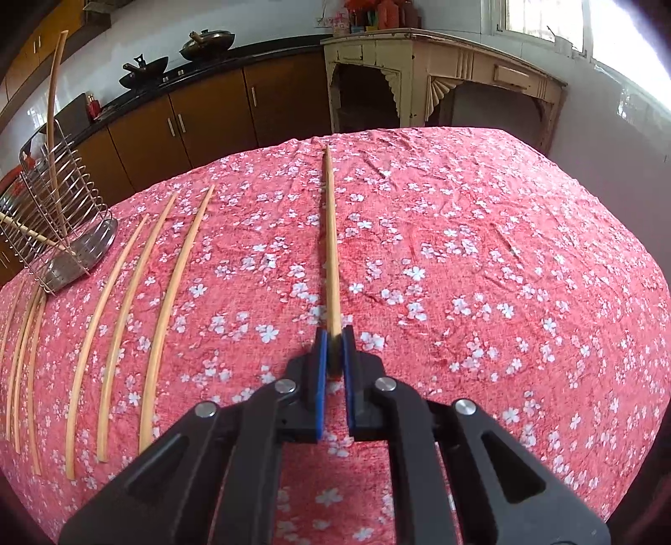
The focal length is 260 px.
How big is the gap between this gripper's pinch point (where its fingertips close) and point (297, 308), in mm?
31

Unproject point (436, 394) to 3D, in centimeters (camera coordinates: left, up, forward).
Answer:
(-4.8, -5.7, 10.6)

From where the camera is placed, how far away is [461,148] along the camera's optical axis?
28.8 cm

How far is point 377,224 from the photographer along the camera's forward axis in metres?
0.187

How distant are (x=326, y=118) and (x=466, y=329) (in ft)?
4.510

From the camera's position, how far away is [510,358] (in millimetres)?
112

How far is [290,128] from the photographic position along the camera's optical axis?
1180 millimetres

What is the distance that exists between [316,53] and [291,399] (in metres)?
1.370

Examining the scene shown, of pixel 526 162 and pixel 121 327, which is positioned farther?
pixel 526 162

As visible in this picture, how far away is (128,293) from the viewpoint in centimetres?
15.2

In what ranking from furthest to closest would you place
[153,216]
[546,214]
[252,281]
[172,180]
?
1. [172,180]
2. [153,216]
3. [546,214]
4. [252,281]

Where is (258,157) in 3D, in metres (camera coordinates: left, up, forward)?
(0.092, 0.141, 0.280)

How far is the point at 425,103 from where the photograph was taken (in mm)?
515

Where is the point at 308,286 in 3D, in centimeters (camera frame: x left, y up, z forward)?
(1.6, -0.8, 15.2)

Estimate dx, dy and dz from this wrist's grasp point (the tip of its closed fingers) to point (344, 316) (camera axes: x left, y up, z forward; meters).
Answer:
(-0.004, 0.013, 0.009)

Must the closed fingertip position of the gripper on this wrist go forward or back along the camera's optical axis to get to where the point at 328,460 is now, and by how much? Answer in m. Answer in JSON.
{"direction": "back", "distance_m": 0.039}

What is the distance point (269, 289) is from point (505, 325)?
0.144 meters

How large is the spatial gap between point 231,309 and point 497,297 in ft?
0.537

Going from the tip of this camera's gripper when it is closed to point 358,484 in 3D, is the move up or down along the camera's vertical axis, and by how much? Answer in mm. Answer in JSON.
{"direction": "down", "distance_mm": 53}

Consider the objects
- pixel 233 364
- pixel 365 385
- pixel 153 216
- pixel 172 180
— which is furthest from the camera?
pixel 172 180

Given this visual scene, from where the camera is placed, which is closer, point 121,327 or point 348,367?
point 348,367

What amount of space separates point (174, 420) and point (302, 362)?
0.084 m

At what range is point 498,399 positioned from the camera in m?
0.099

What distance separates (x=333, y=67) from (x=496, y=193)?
1.061m

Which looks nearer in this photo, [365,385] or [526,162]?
[365,385]

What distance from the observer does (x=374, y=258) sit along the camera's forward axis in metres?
0.165

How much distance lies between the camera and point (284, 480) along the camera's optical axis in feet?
0.276
